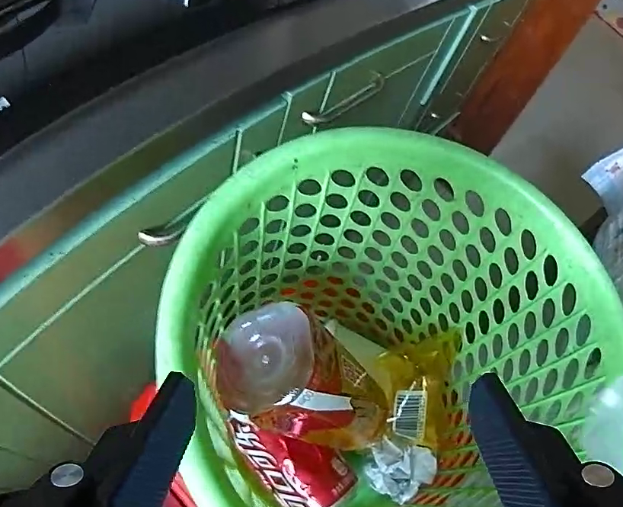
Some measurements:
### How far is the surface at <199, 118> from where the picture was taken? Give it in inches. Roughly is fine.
It's about 12 inches away.

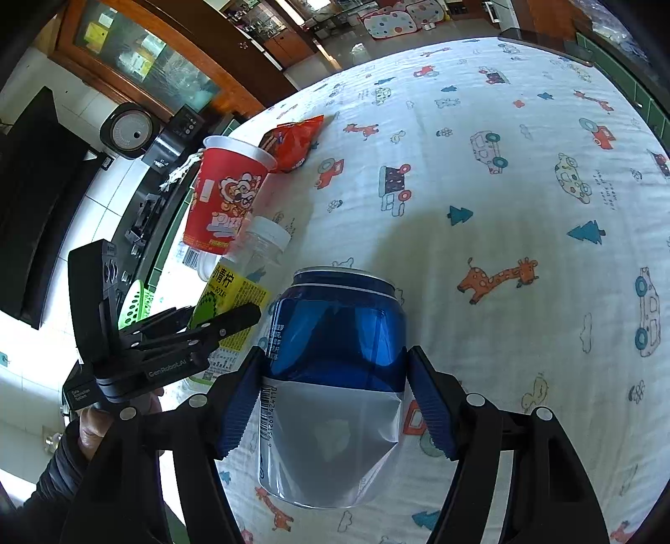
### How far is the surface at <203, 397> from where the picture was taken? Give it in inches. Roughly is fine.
It's about 3 inches away.

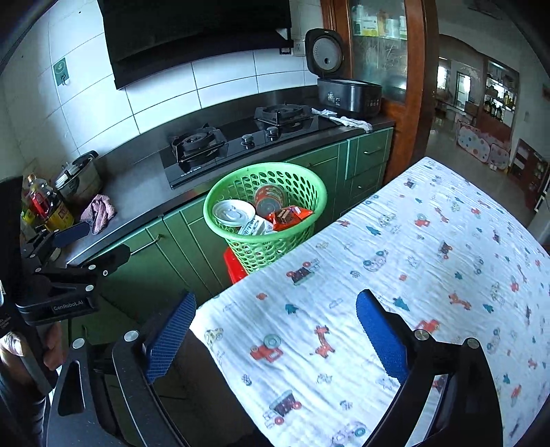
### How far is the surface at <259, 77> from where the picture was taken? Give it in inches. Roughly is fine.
It's about 35 inches away.

